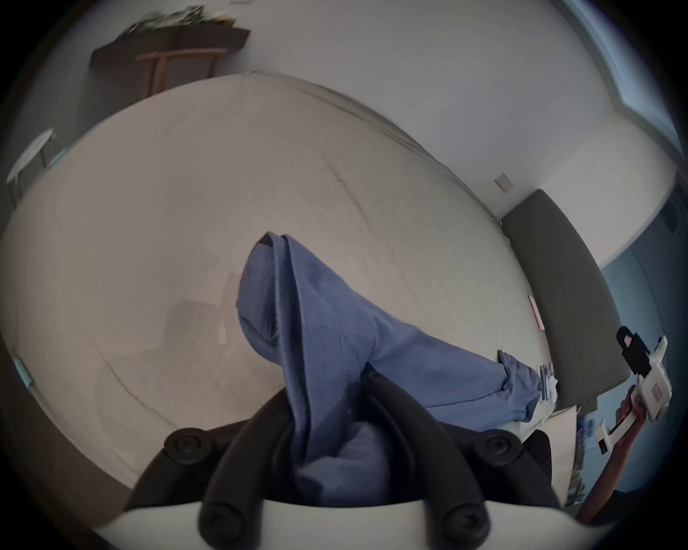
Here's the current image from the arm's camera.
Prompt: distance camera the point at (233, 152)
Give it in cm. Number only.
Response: 26.6

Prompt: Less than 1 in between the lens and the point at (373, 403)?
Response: No

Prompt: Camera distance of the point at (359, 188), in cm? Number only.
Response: 38.6

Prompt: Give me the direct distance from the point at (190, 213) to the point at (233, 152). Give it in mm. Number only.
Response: 155

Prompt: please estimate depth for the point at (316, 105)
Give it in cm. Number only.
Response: 59.4

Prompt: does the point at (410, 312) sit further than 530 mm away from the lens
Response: No

